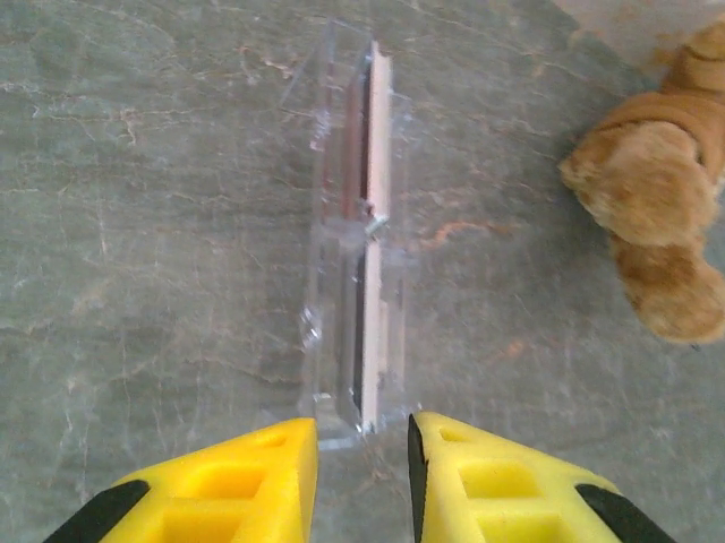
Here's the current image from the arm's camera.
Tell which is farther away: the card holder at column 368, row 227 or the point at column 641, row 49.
It's the point at column 641, row 49.
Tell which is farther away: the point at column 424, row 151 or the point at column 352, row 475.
It's the point at column 424, row 151.
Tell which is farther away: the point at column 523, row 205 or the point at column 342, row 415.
It's the point at column 523, row 205.
